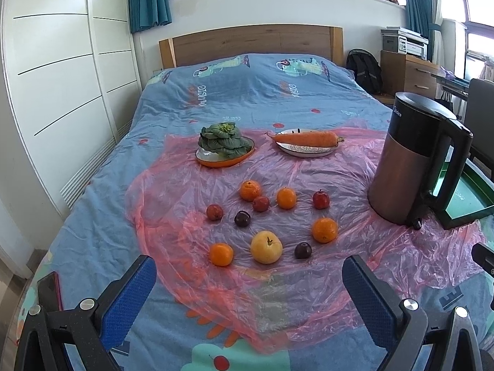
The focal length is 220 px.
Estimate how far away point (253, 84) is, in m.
1.108
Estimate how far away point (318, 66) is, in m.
1.240
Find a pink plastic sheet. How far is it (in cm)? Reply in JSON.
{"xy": [291, 302], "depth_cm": 27.1}
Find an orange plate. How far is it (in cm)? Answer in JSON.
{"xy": [215, 164], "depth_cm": 55.9}
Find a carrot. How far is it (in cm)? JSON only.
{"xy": [309, 138], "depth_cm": 58.7}
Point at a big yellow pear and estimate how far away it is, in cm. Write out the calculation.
Pixel: (265, 245)
Endpoints: (266, 230), (266, 264)
Apparent size = 264 − 230 = 34 px
Physical size ≈ 5.2 cm
Distance from the camera = focal length × physical size / apparent size = 220 × 5.2 / 34 = 33.6 cm
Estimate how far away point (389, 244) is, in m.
0.316
